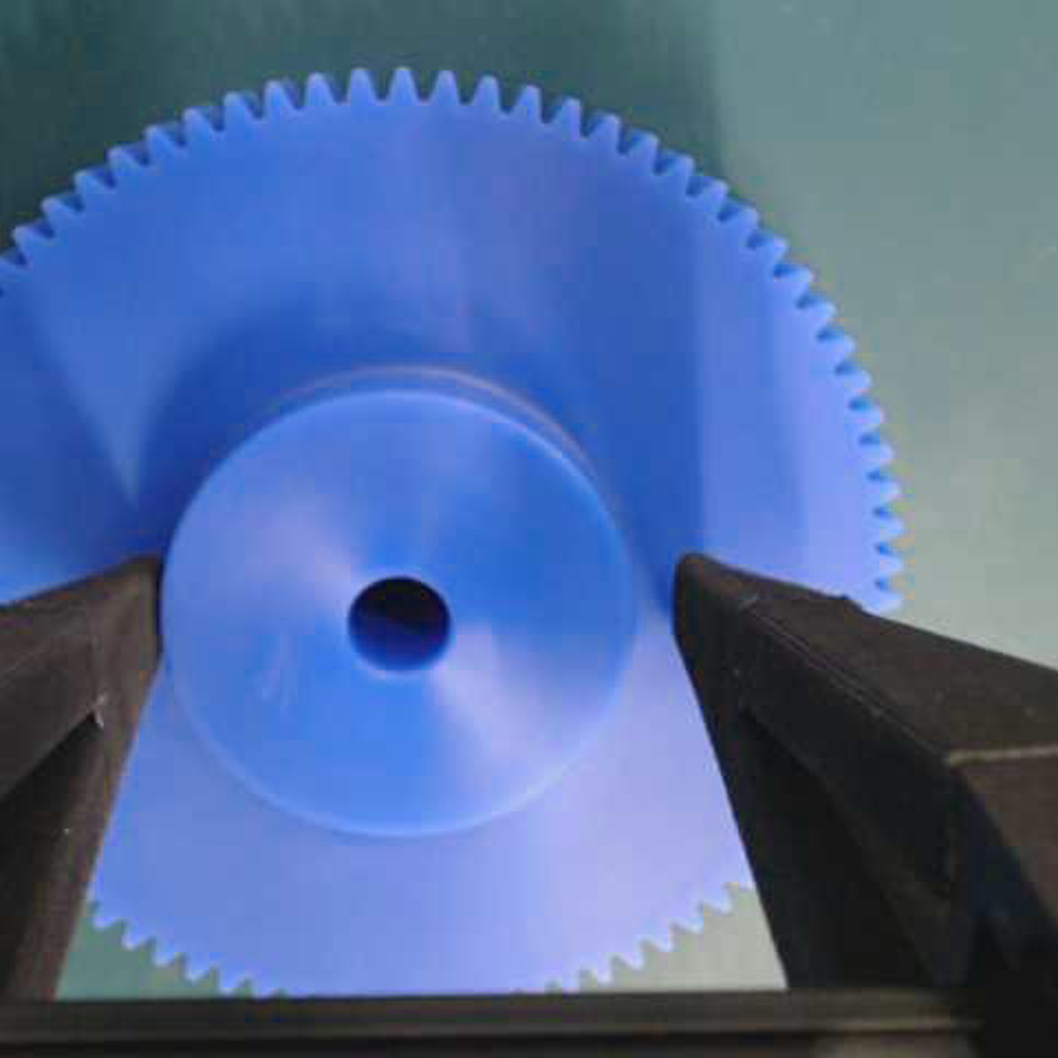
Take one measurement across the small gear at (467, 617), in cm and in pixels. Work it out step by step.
Physical span ≈ 12.0 cm
Edge pixels: (145, 132), (672, 925)
Apparent span = √((672 − 145)² + (925 − 132)²) = 952 px
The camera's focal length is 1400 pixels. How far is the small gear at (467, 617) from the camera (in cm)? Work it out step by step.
Distance = focal length × physical span ÷ apparent span = 1400 × 12.0 ÷ 952 = 17.6 cm
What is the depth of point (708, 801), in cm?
18.2
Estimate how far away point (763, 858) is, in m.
0.14
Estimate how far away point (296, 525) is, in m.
0.17
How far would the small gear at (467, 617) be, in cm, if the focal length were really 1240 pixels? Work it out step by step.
Distance = focal length × physical span ÷ apparent span = 1240 × 12.0 ÷ 952 = 15.6 cm
